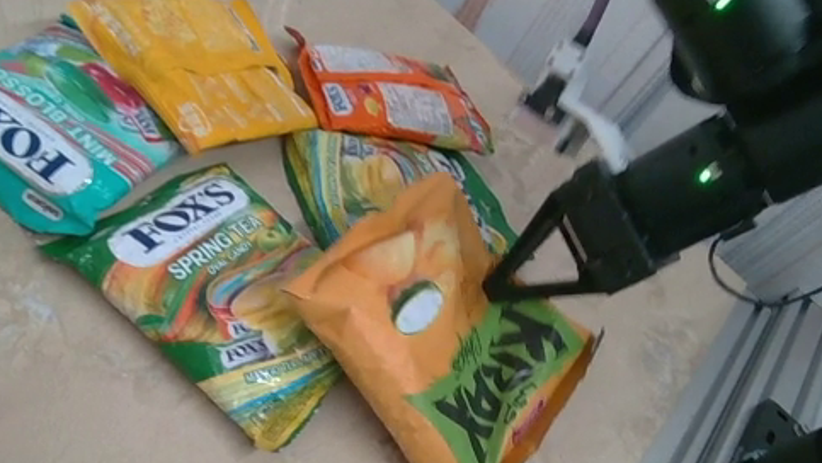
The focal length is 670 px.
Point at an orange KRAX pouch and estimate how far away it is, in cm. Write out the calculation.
Position in the image: (456, 353)
Opposite edges: (343, 236), (539, 447)
Size in the image = sqrt((539 - 343)**2 + (447 - 236)**2) = 288 px
Actual size ~ 16.5 cm
Depth = focal length * actual size / size in the image = 670 * 16.5 / 288 = 38.4 cm
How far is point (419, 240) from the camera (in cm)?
37.5
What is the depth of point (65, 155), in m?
0.373
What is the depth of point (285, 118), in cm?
46.5
